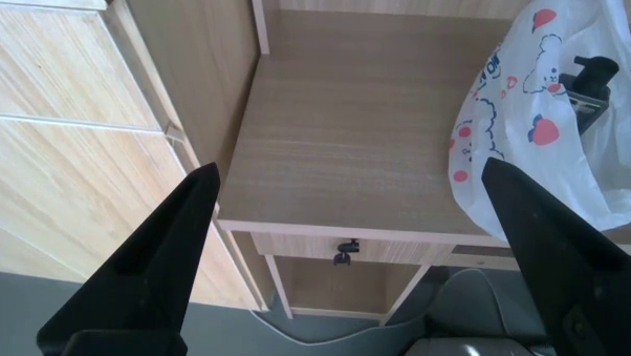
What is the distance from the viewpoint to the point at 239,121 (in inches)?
22.42

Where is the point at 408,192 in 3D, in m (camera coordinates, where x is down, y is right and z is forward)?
(0.020, 0.121, 0.460)

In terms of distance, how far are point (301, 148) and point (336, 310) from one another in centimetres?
60.5

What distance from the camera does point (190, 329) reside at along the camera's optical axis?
1.041 m

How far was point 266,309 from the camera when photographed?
3.378 ft

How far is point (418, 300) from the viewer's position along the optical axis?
1.076 meters

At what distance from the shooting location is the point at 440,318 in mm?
1046

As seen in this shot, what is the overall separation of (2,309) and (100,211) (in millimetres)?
909

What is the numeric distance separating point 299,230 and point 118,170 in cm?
24.0

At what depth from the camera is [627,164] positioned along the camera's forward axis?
0.455 metres

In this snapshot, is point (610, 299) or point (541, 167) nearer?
point (610, 299)

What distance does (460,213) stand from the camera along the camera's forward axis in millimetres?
442

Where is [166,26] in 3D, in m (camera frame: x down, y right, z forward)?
(-0.143, -0.142, 0.336)

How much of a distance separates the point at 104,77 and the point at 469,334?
1117mm

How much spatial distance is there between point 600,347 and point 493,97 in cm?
40.1

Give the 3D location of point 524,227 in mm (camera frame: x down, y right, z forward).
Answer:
(15, 63, 105)

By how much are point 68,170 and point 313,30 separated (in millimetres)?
466

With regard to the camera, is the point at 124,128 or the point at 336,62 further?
the point at 336,62

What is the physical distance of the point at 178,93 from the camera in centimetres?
37.1

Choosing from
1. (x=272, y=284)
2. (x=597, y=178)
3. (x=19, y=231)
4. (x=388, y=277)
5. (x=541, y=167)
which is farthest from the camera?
(x=272, y=284)

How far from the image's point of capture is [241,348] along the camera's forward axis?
3.293 ft

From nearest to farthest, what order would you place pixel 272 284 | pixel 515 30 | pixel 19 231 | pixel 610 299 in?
1. pixel 610 299
2. pixel 515 30
3. pixel 19 231
4. pixel 272 284

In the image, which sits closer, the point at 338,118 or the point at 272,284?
the point at 338,118
